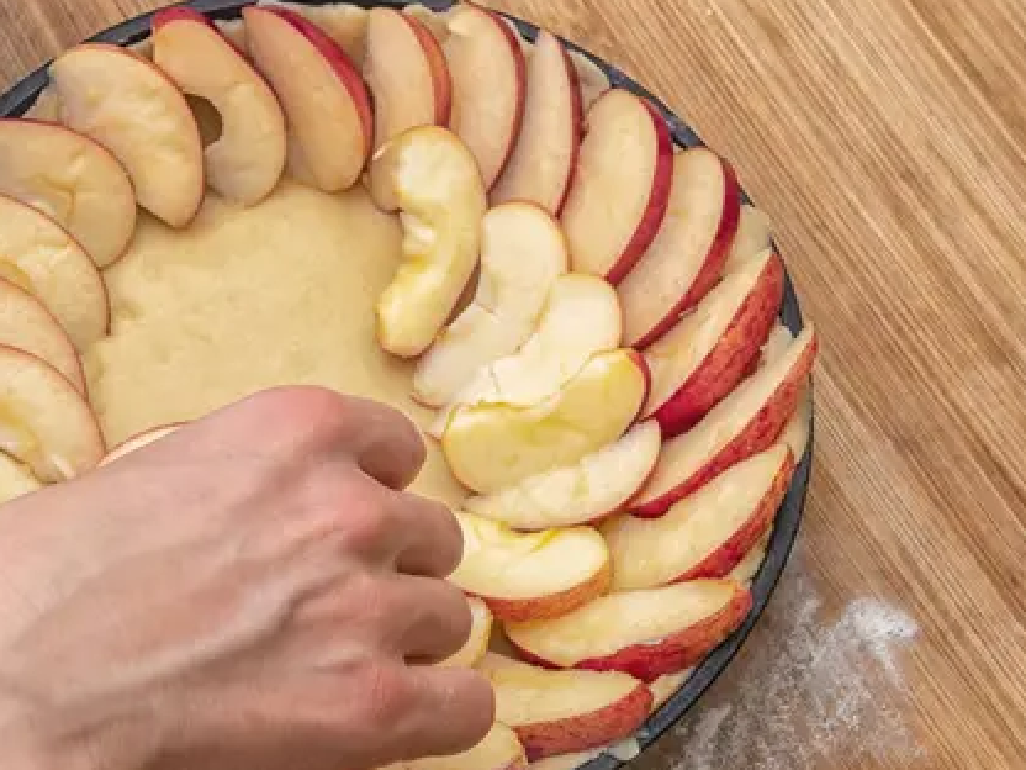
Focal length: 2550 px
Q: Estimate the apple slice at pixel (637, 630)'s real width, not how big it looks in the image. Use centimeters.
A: 2.5 centimeters
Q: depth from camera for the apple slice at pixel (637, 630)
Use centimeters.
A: 69.7 centimeters
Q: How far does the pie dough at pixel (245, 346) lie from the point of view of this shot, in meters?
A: 0.743 meters
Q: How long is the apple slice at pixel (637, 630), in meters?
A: 0.064 meters
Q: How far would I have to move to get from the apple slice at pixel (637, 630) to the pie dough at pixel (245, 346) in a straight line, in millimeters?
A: 143 millimeters
